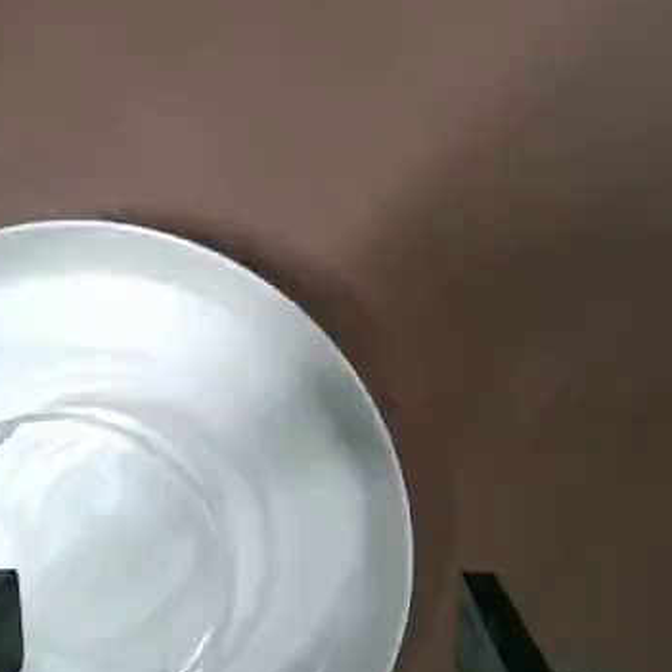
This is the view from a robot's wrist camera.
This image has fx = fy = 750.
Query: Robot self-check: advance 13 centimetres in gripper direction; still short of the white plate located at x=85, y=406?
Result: no
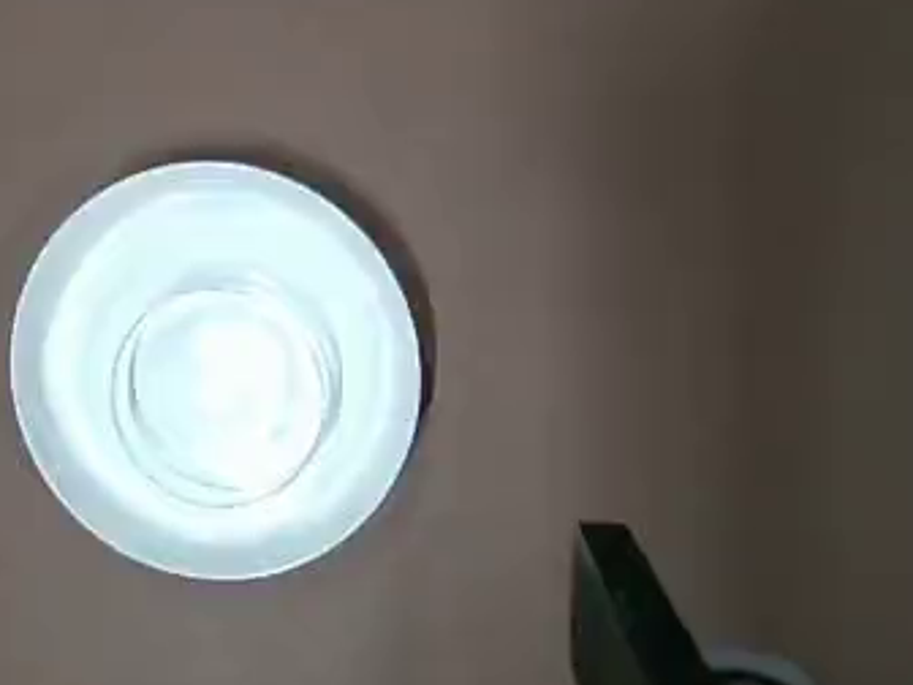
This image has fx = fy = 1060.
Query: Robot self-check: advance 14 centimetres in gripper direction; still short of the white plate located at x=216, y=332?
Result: yes
